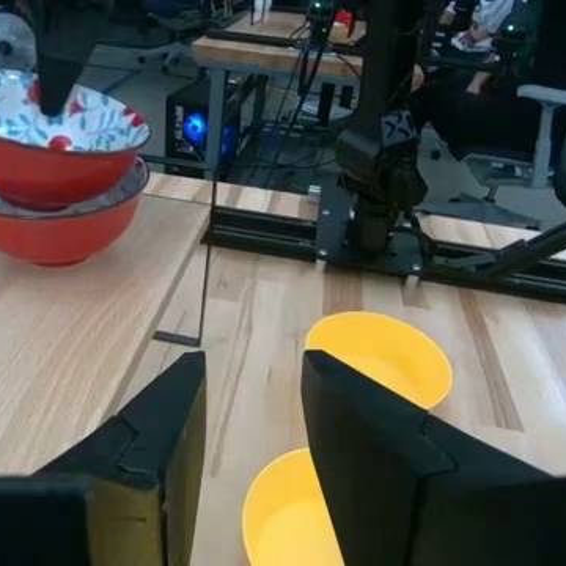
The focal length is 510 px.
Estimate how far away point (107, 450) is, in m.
0.06
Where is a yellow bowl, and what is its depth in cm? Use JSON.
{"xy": [382, 346], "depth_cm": 46.9}
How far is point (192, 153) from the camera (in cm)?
244.3
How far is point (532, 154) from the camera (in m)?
2.00
